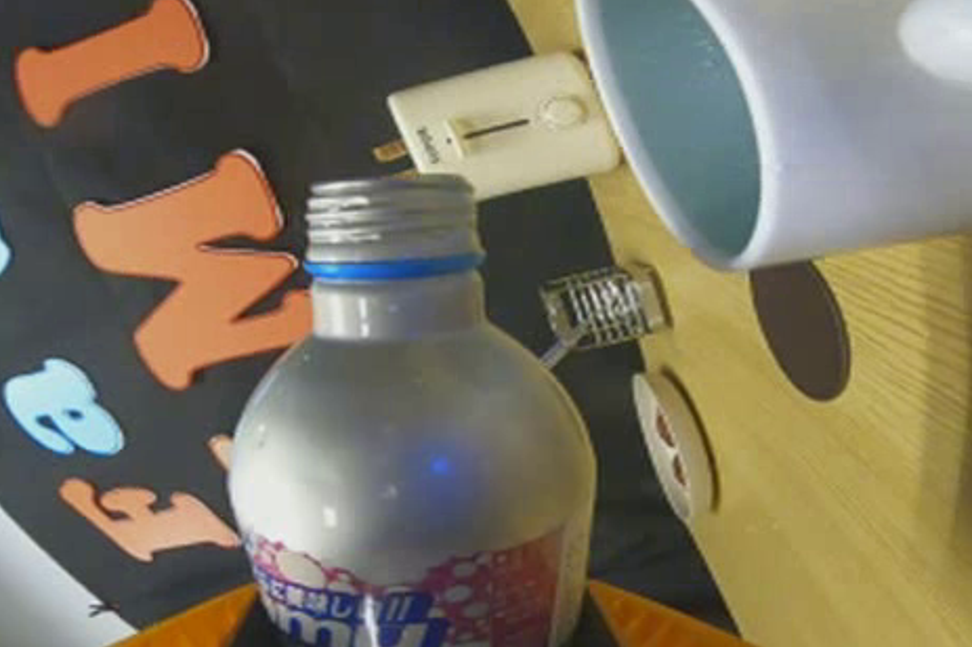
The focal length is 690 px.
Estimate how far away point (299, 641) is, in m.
0.12
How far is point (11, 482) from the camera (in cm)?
114.2
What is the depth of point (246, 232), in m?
0.91
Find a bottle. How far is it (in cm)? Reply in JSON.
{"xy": [412, 454], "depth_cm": 10.0}
